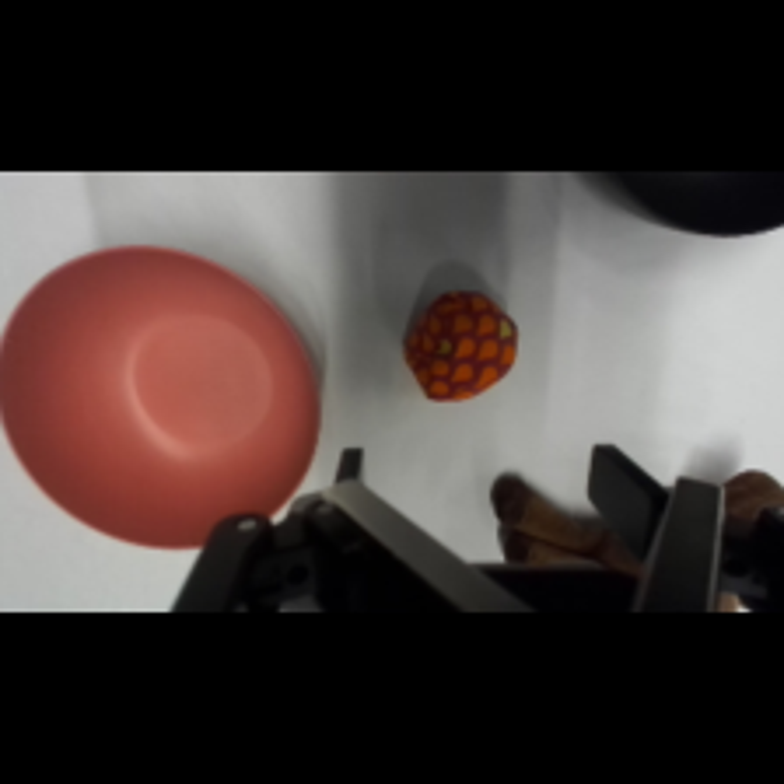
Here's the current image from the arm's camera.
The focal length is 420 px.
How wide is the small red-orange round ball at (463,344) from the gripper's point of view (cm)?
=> 6.6
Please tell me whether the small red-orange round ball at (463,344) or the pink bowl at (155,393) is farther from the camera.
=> pink bowl
